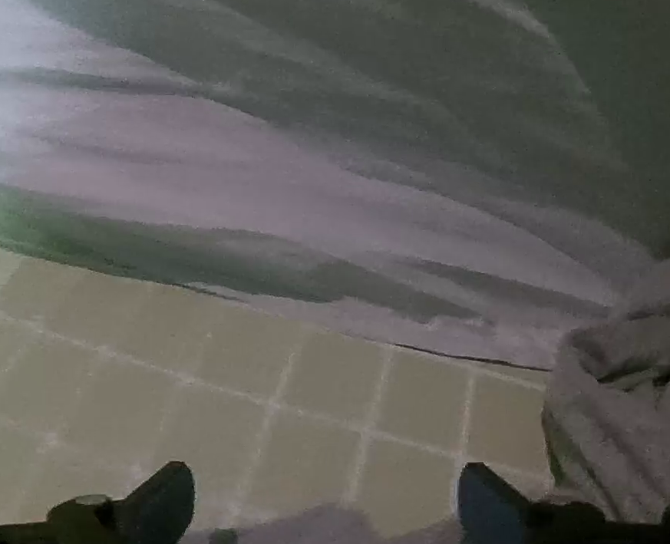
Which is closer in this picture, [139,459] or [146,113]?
[139,459]

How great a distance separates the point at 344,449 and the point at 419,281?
0.262 ft

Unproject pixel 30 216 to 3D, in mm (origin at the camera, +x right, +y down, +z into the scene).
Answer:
(-153, -31, 261)

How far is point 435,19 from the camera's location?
0.218 metres

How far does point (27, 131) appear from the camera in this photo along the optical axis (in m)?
0.232

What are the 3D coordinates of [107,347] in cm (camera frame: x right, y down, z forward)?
(-9.6, 3.1, 22.7)

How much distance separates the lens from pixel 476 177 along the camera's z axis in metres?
0.256

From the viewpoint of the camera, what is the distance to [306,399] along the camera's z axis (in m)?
0.222

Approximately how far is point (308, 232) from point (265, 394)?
0.230ft

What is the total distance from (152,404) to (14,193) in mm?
130

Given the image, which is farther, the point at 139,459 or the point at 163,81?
the point at 163,81

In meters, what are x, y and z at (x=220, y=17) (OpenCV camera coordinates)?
(-0.048, -0.108, 0.222)

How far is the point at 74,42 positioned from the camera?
22.3cm

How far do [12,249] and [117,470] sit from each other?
0.141m

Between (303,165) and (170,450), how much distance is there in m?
0.131

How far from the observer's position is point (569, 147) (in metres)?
0.245

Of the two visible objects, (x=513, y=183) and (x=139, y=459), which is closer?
(x=139, y=459)

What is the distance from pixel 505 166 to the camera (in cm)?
25.3

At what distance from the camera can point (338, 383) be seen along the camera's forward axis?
23.0 centimetres

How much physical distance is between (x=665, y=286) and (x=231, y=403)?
22.4cm

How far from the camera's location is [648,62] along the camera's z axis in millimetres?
208
